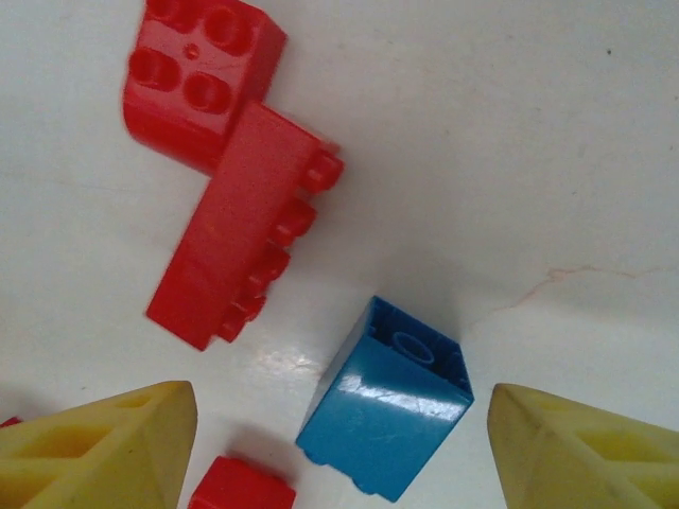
The distance from the camera to pixel 606,350 is 0.122m.
The blue brick at pixel 387,408 lies at roughly 0.103m from the camera.
The z-distance from the camera to pixel 435,297 is 0.128m.
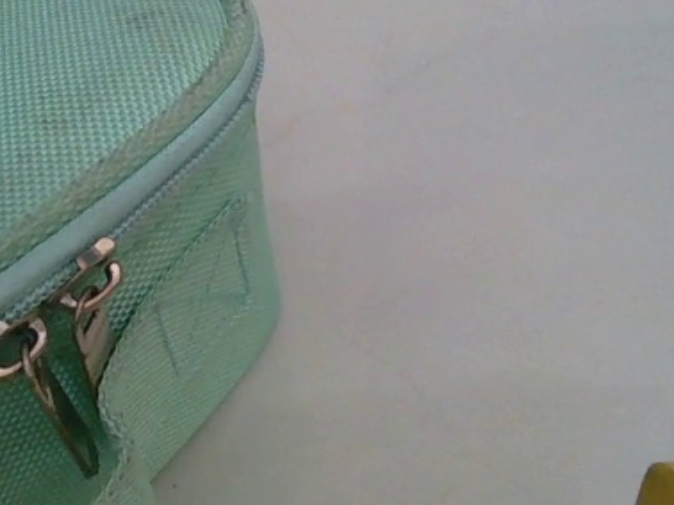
The distance from the camera to pixel 300,350 is 0.191m.
Pixel 173,436 lies at roughly 0.151m from the camera.
The z-distance from the camera to pixel 218,179 is 0.134m.
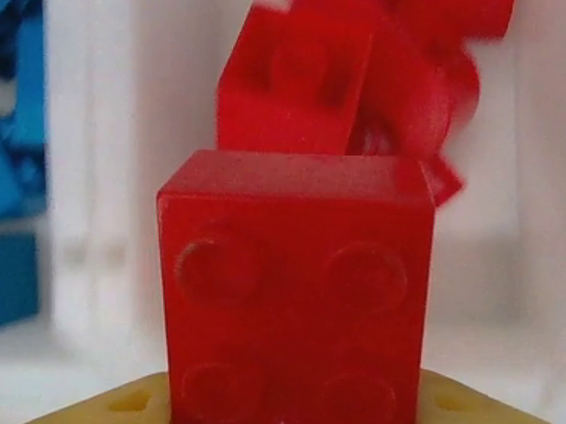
The distance from the camera to the red brick at pixel 295,330 is 0.071m.
Pixel 510,324 lies at roughly 0.193m from the camera.
The z-distance from the camera to pixel 186,205 is 0.067m.
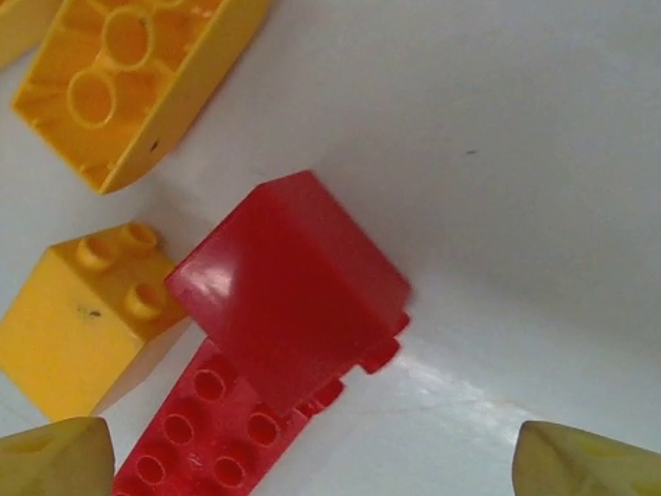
The distance from the camera to the flat red brick at pixel 199,467 is 0.137m.
Pixel 394,120 lies at roughly 0.125m from the camera.
The z-distance from the camera to the small red brick at pixel 288,284 is 0.106m.
